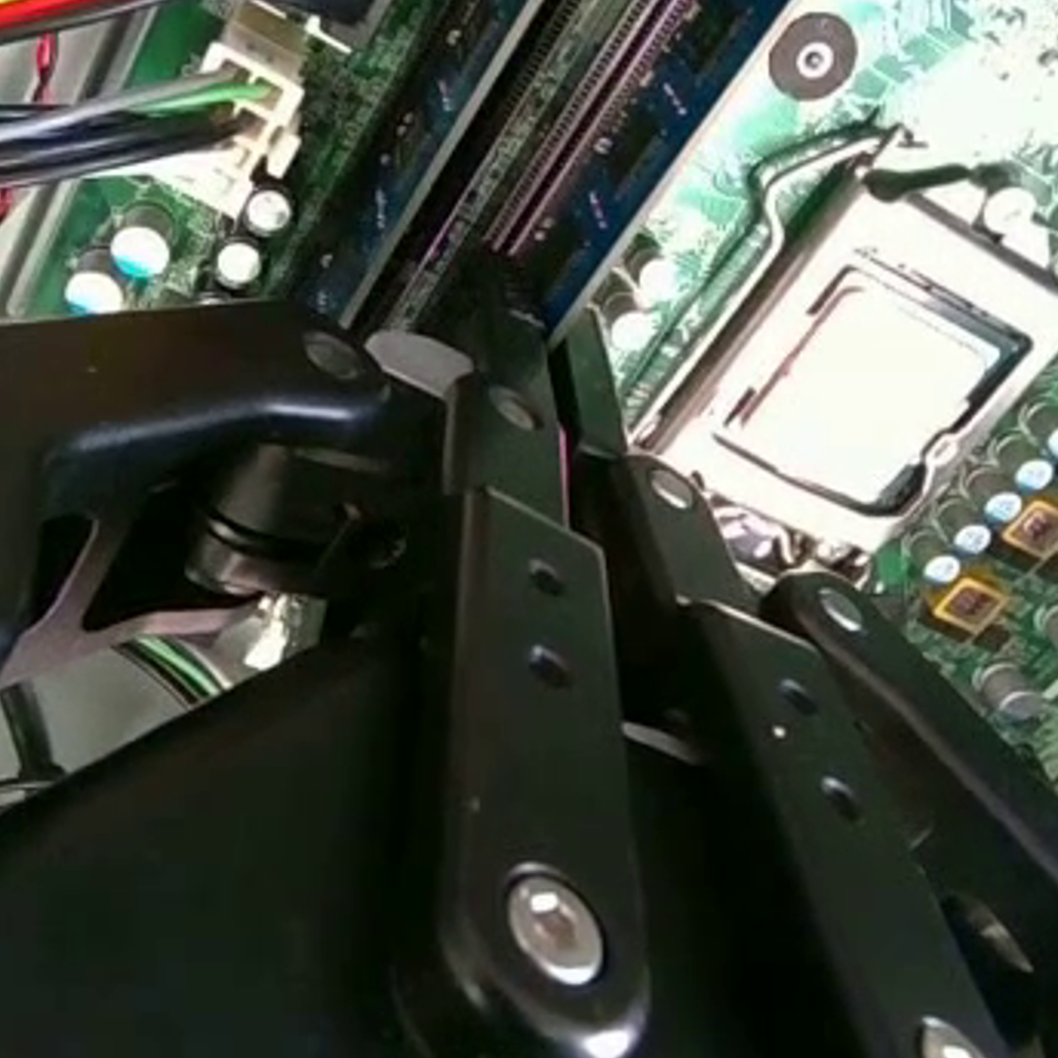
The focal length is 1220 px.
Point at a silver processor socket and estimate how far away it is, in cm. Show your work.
Location: (899, 327)
Edge pixels: (759, 513), (977, 226)
Apparent span = sqrt((977 - 759)**2 + (513 - 226)**2) = 360 px
True span ~ 5.5 cm
Depth = focal length * true span / apparent span = 1220 * 5.5 / 360 = 18.6 cm
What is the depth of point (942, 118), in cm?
17.0
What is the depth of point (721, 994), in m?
0.075
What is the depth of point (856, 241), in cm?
17.5
